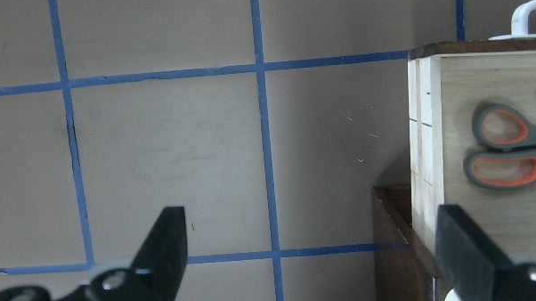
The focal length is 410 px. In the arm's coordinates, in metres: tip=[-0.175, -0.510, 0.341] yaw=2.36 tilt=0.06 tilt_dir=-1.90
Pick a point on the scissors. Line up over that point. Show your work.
Scissors: pixel (528, 148)
Going straight down, the gripper lands at: (294, 128)
Gap right in the image ≈ 0.204 m
Gap up in the image ≈ 0.001 m
Image right, in the arm's axes = (cos(yaw), sin(yaw)) = (cos(2.36), sin(2.36)) = (-0.710, 0.704)
Image up, in the arm's axes = (-sin(yaw), cos(yaw)) = (-0.704, -0.710)
Move = gap right * image right + gap up * image up = 0.204 * (-0.710, 0.704) + 0.001 * (-0.704, -0.710) = (-0.146, 0.143) m
Goal = tip + move = (-0.175, -0.510) + (-0.146, 0.143) = (-0.321, -0.367) m
Distance to move = sqrt((-0.146)^2 + 0.143^2) = 0.204 m
Lined up already (within 0.02 m)? 0.204 >= 0.02, so no
